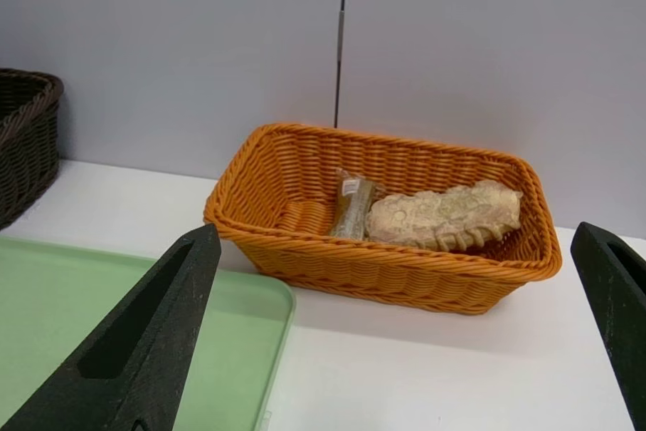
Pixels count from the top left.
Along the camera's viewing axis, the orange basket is 0.393 m out.
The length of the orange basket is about 0.293 m.
